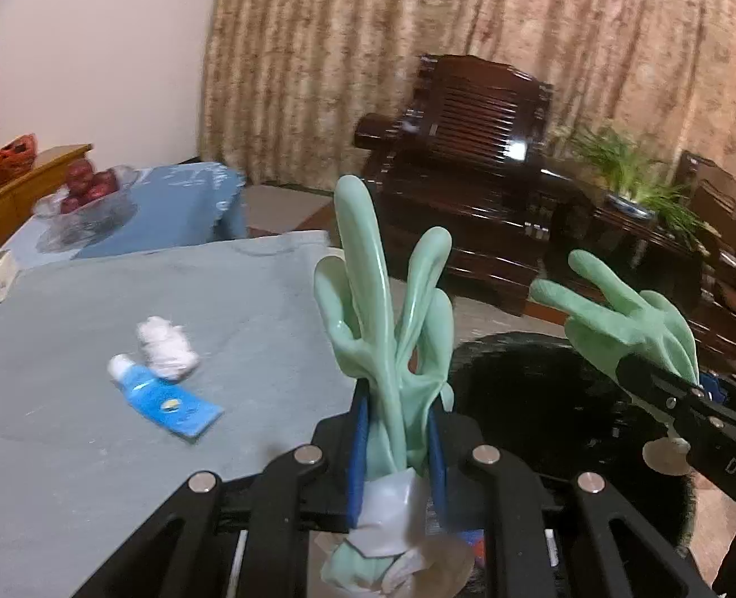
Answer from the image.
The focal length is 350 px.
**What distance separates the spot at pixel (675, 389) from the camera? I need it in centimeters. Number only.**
10

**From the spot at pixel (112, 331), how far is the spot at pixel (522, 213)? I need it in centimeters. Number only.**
133

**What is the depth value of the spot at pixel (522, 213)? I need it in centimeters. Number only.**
123

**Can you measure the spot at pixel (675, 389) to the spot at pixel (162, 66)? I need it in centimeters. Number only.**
254

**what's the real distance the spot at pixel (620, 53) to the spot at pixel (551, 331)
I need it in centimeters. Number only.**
162

